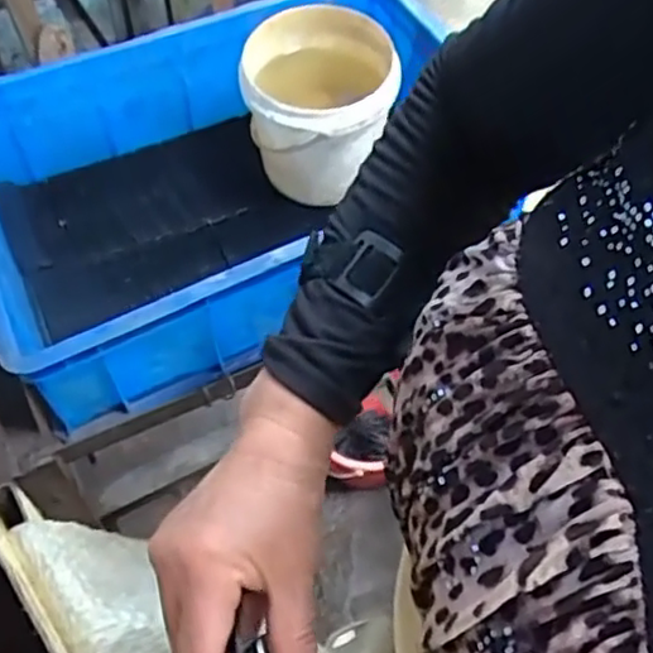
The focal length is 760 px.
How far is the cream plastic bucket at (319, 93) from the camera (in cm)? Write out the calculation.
Edges: (319, 4), (319, 206)
Real span ≈ 22.2 cm
Span in the image = 206 - 4 = 202 px
Distance from the camera = focal length × real span / span in the image = 760 × 22.2 / 202 = 83.5 cm
